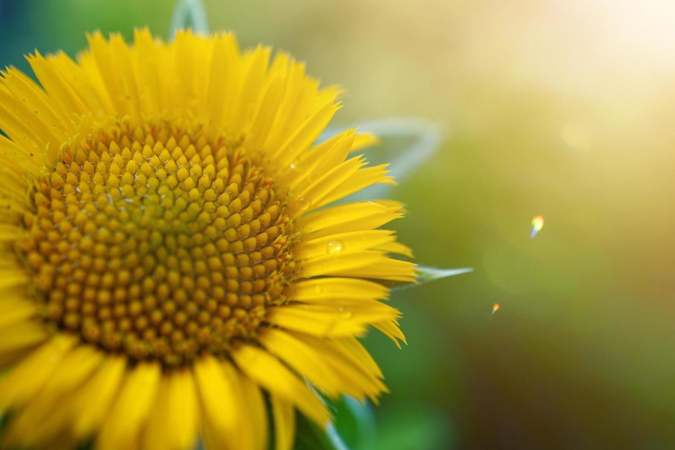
Could you tell me the width of the flower center disc?

2.2 centimeters

